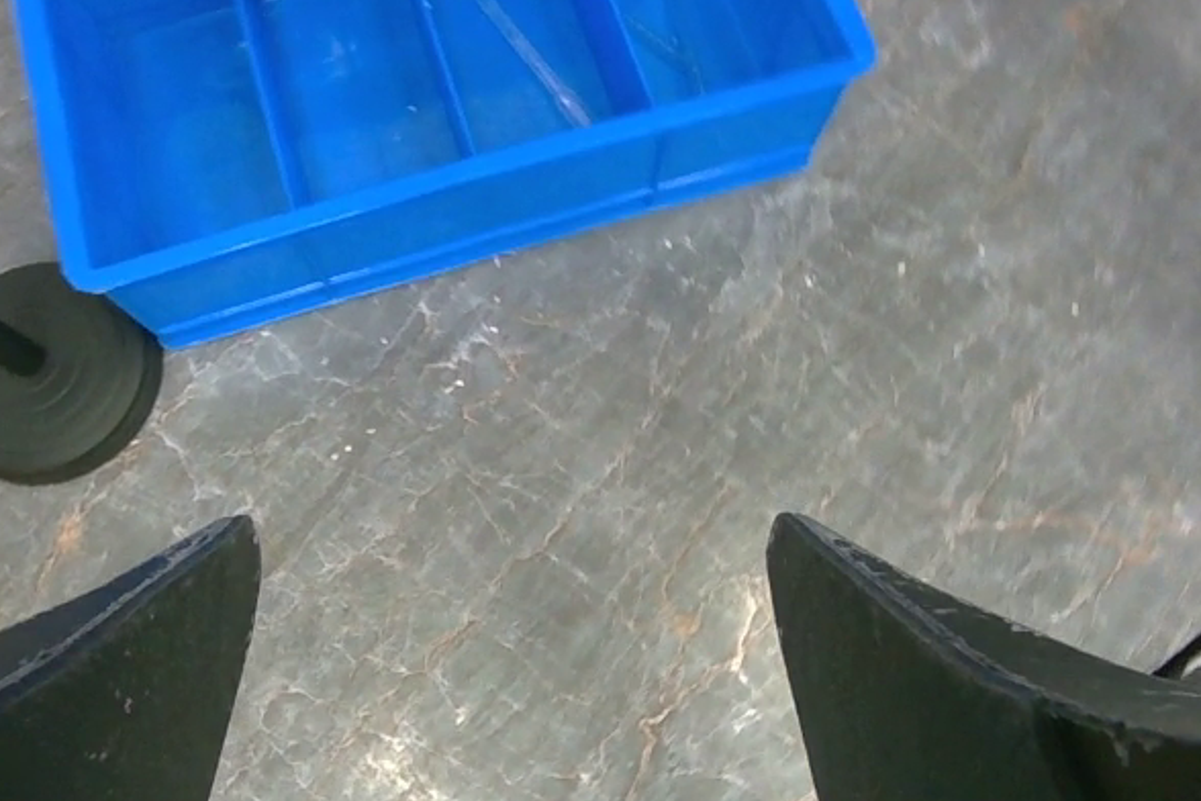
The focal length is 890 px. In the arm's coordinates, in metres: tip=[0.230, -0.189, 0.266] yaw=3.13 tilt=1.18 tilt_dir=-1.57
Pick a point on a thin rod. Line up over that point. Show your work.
Thin rod: pixel (519, 45)
Spot straight below the gripper: (535, 635)
Error right in the image ≈ -0.006 m
Error up in the image ≈ 0.300 m
Image right, in the arm's axes = (cos(yaw), sin(yaw)) = (cos(3.13), sin(3.13)) = (-1.000, 0.012)
Image up, in the arm's axes = (-sin(yaw), cos(yaw)) = (-0.012, -1.000)
Move = error right × image right + error up × image up = -0.006 × (-1.000, 0.012) + 0.300 × (-0.012, -1.000) = (0.002, -0.300) m
Goal = tip + move = (0.230, -0.189) + (0.002, -0.300) = (0.232, -0.489) m
Distance to move = √(0.002² + (-0.300)²) = 0.300 m
Lined up already (within 0.02 m)? 0.300 ≥ 0.02, so no
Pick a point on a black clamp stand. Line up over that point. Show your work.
Black clamp stand: pixel (43, 372)
Spot straight below the gripper: (535, 635)
Error right in the image ≈ -0.227 m
Error up in the image ≈ 0.118 m
Image right, in the arm's axes = (cos(yaw), sin(yaw)) = (cos(3.13), sin(3.13)) = (-1.000, 0.012)
Image up, in the arm's axes = (-sin(yaw), cos(yaw)) = (-0.012, -1.000)
Move = error right × image right + error up × image up = -0.227 × (-1.000, 0.012) + 0.118 × (-0.012, -1.000) = (0.226, -0.121) m
Goal = tip + move = (0.230, -0.189) + (0.226, -0.121) = (0.456, -0.310) m
Distance to move = √(0.226² + (-0.121)²) = 0.256 m
Lined up already (within 0.02 m)? 0.256 ≥ 0.02, so no
